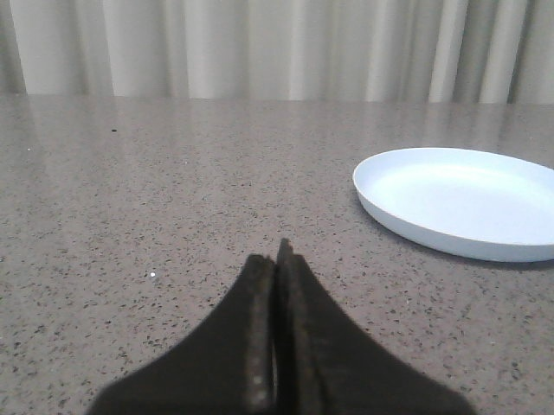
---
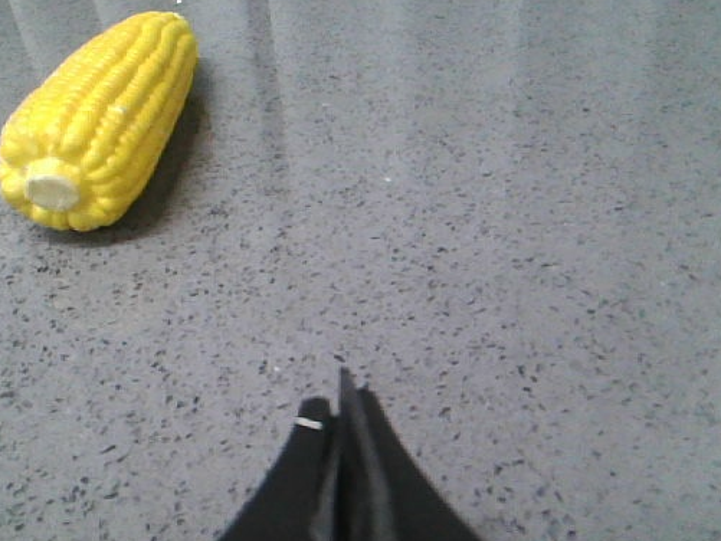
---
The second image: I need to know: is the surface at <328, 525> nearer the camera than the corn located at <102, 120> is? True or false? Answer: True
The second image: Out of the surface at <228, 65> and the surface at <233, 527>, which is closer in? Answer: surface at <233, 527>
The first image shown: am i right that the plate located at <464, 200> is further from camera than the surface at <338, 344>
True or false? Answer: True
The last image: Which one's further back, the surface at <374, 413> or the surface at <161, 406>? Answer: surface at <161, 406>
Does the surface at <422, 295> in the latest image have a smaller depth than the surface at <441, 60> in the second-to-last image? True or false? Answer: True
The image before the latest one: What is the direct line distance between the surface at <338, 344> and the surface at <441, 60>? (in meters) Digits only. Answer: 0.713
